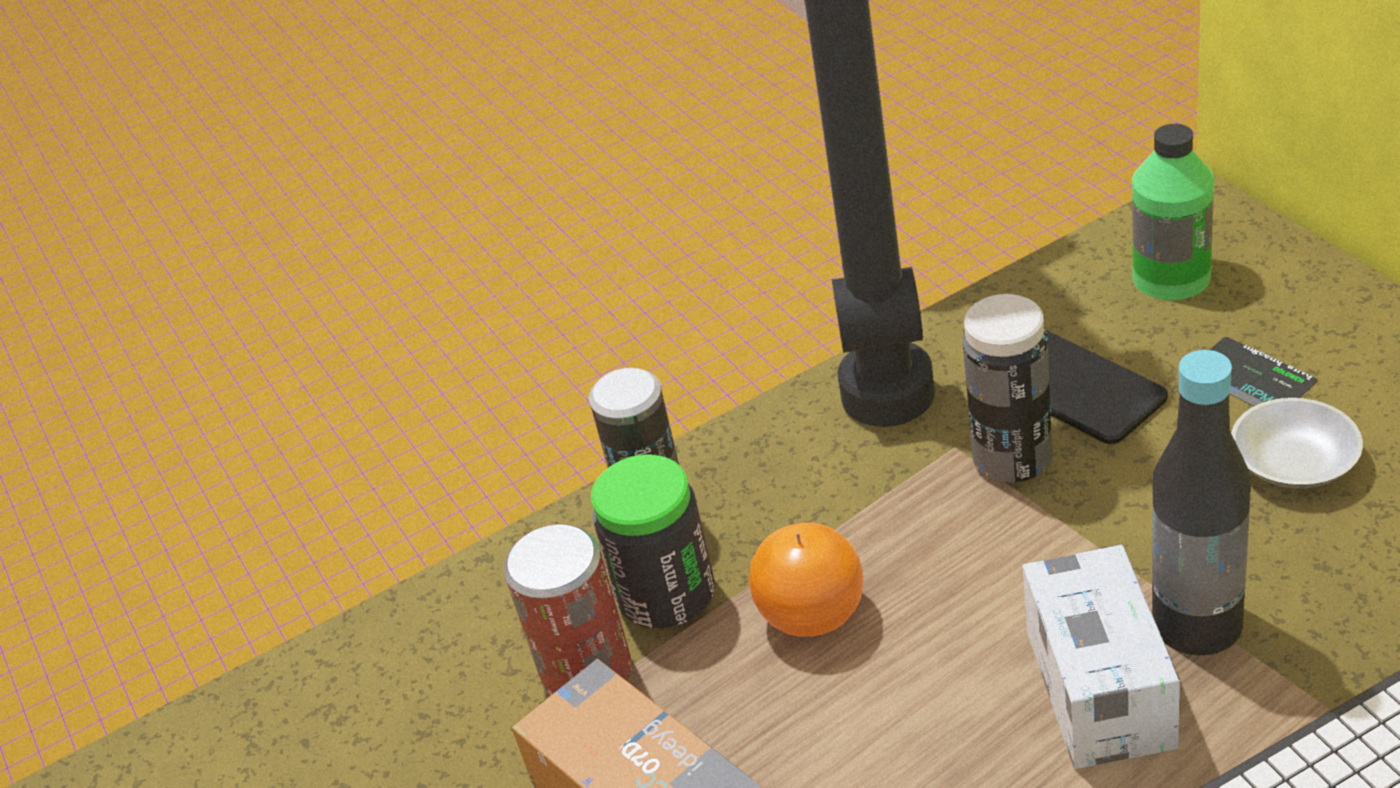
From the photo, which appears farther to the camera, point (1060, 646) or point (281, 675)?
point (281, 675)

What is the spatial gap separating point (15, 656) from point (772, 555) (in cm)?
183.6

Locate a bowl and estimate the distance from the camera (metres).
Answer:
(1297,442), 1.313 metres

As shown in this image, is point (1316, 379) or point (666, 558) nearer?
point (666, 558)

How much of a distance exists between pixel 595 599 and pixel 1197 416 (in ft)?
1.332

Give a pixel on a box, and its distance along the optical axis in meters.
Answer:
(1101,657), 1.110 meters

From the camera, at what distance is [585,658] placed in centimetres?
120.3

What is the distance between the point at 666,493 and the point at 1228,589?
1.240ft

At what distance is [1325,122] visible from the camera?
1433 millimetres

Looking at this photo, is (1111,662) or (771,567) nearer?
(1111,662)

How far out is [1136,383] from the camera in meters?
1.383

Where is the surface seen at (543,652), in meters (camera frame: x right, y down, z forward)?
(-0.106, 0.176, 1.204)

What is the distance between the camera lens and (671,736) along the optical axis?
3.650 feet

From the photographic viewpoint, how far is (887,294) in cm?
133.8

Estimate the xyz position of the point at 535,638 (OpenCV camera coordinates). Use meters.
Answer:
(-0.111, 0.165, 1.197)

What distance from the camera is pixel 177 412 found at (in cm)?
305.9

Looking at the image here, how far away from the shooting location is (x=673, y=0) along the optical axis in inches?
152.20

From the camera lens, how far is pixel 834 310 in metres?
2.974

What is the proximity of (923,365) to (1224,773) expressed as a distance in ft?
1.388
